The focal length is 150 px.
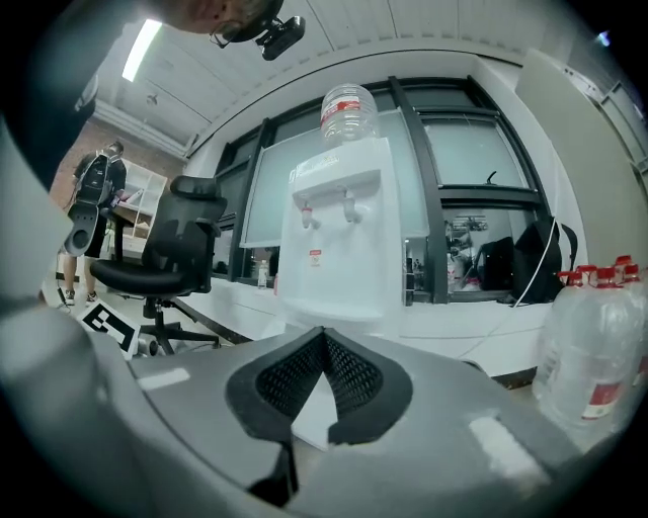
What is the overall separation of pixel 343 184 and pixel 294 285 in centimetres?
27.2

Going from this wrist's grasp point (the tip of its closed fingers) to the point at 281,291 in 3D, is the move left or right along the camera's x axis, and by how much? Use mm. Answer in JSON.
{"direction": "left", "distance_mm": 99}

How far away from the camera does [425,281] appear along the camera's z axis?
0.818 m

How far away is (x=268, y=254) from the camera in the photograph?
1.345 meters

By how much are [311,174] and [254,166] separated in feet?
5.185

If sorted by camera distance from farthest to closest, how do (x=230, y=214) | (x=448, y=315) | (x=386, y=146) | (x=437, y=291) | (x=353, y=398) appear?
(x=230, y=214) > (x=437, y=291) > (x=448, y=315) > (x=386, y=146) > (x=353, y=398)

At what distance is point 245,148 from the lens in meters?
1.852

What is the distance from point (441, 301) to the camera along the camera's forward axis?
2.223 ft

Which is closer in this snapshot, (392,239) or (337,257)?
(392,239)

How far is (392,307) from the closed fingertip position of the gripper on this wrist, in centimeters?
18.2

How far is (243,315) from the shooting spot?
859 millimetres

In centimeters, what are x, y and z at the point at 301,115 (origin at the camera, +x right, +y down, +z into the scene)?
(-28.5, -176.5, 151.2)

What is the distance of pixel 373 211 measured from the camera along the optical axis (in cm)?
30.7

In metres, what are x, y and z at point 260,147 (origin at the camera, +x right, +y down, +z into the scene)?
(-0.759, -1.314, 1.537)

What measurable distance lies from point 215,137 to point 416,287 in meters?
3.178

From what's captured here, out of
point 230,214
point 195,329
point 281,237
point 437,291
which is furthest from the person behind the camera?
point 230,214

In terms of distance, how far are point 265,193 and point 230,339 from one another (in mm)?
1299

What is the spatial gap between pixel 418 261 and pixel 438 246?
0.528ft

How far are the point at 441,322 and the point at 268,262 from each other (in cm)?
129.9

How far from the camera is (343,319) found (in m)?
0.255

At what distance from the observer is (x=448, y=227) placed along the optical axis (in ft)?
2.587

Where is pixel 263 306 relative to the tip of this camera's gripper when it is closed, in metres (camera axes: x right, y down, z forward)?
(-0.332, 0.228, 0.703)

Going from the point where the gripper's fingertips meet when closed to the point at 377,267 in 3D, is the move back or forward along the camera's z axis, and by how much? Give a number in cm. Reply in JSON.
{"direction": "forward", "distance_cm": 17.8}

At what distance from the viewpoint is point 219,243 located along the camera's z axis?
5.415ft

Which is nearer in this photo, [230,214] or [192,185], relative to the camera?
[192,185]

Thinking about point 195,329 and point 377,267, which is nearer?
point 377,267

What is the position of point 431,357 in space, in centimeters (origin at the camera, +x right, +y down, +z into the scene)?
(5.2, 4.9, 5.7)
